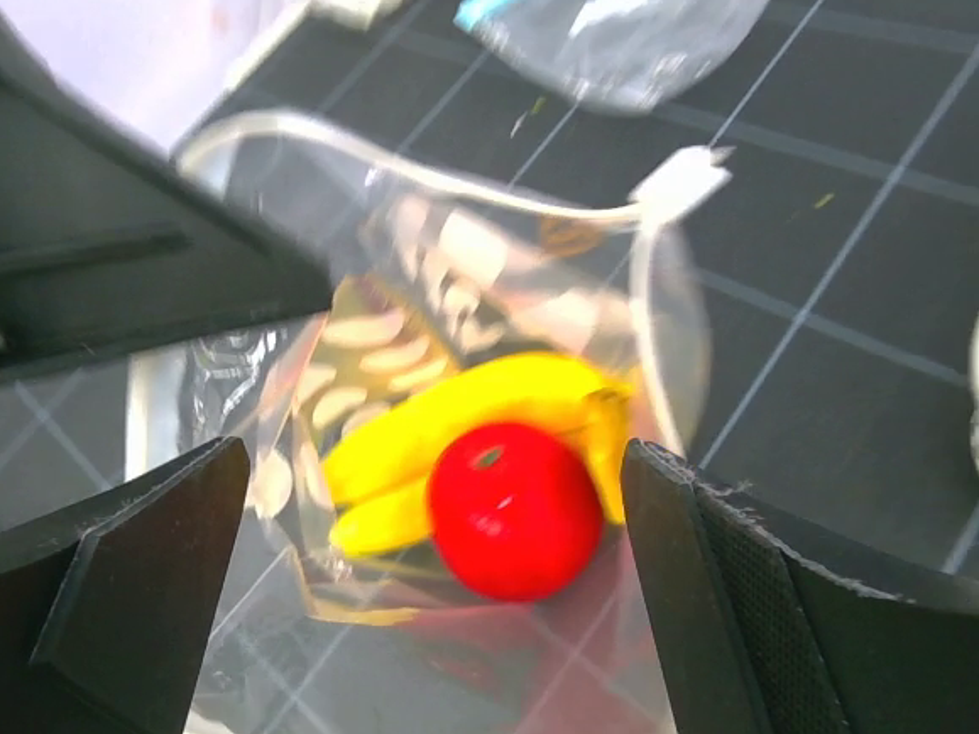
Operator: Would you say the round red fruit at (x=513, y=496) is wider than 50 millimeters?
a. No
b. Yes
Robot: b.
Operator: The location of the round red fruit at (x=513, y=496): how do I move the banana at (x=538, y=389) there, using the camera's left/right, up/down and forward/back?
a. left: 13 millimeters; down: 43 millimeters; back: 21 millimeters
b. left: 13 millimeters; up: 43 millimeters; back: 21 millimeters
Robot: a.
